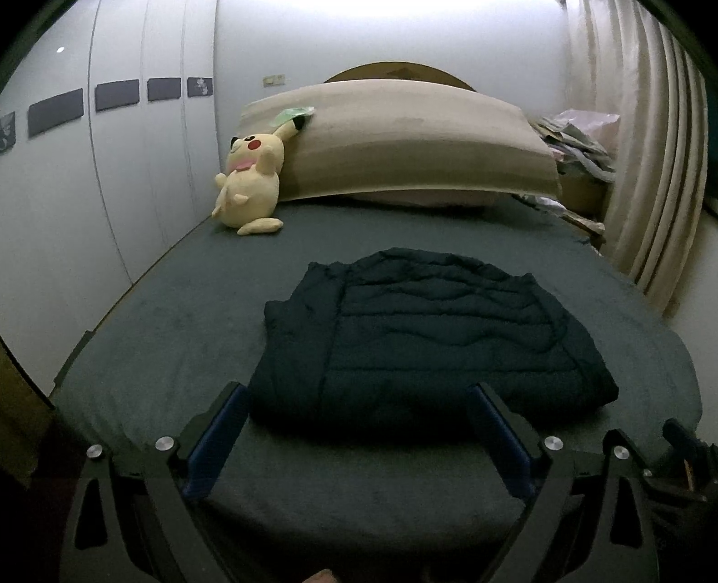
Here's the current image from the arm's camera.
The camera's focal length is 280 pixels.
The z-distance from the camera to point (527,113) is 149.8 cm.
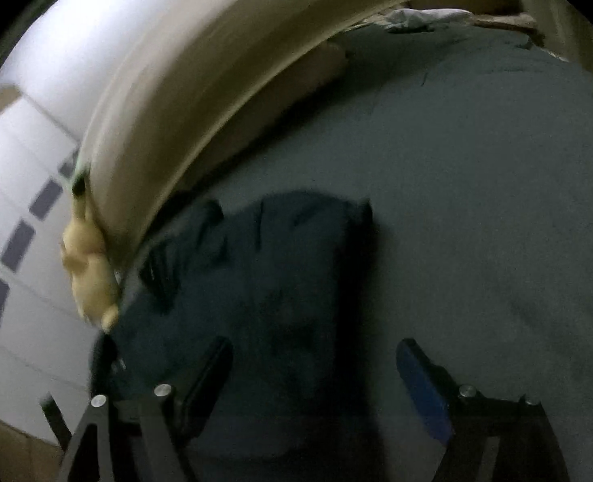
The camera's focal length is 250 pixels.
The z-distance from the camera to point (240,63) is 32.2 cm.
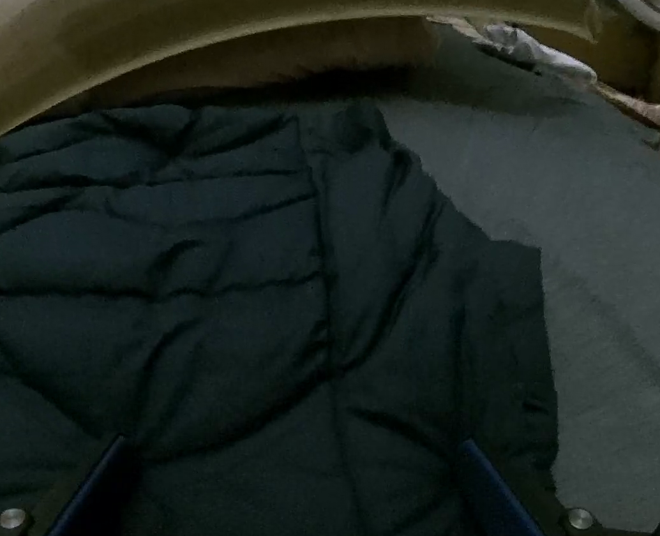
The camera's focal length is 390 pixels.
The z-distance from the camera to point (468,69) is 62.2 cm.
